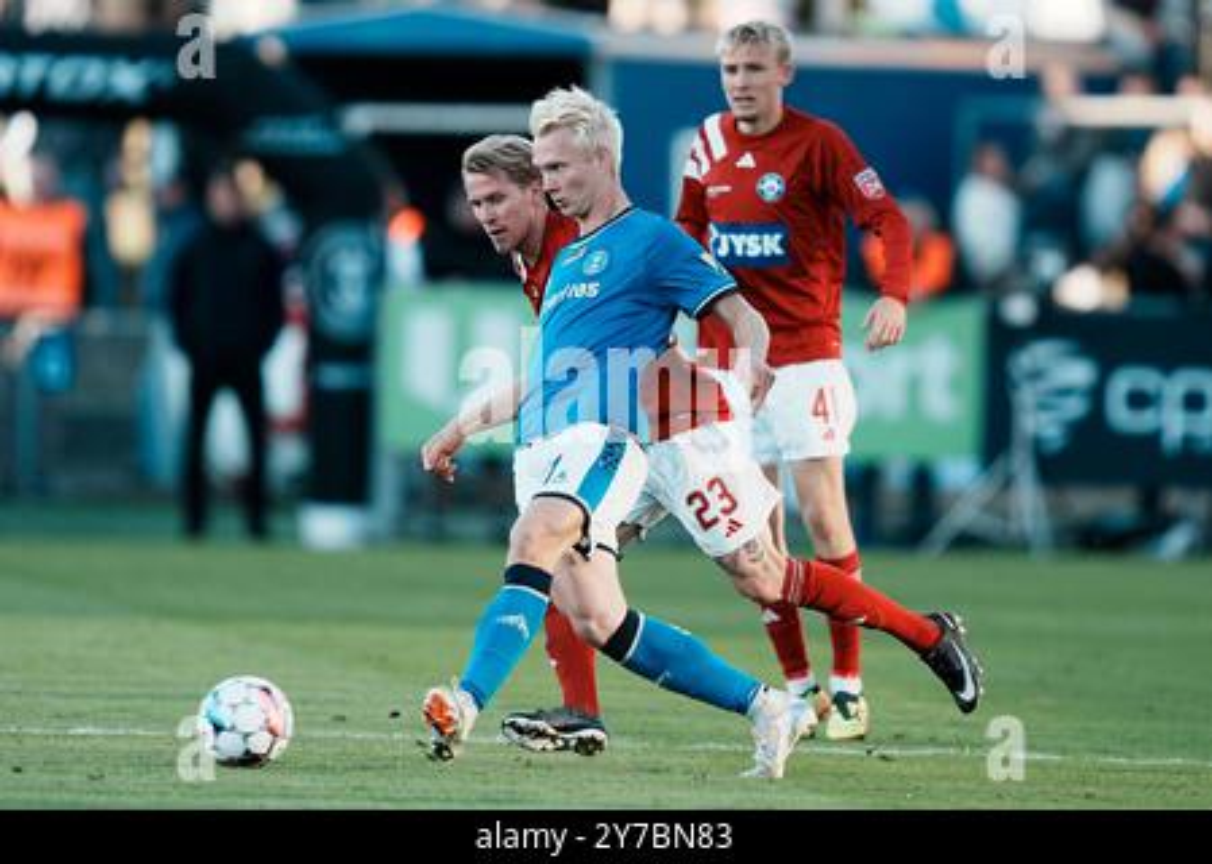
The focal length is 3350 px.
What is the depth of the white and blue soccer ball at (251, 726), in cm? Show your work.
Edge pixels: (197, 719), (294, 719)
Actual size ~ 28.4 cm
Size in pixels = 294 - 197 = 97 px
Depth = focal length * actual size / size in pixels = 3350 * 28.4 / 97 = 980.8 cm
